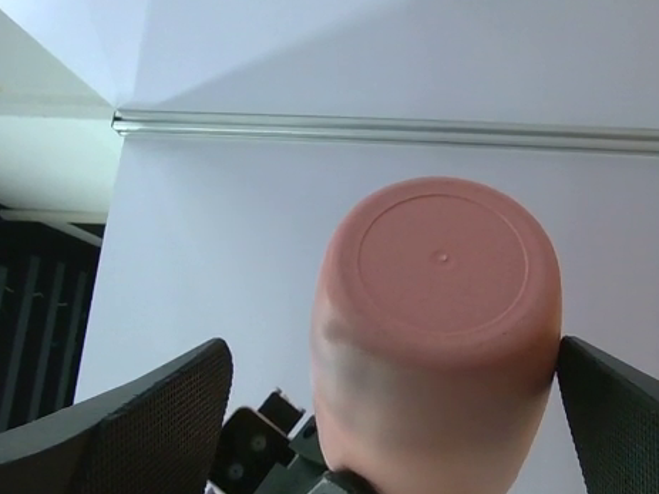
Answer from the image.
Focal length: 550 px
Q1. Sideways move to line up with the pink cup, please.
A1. right by 0.009m

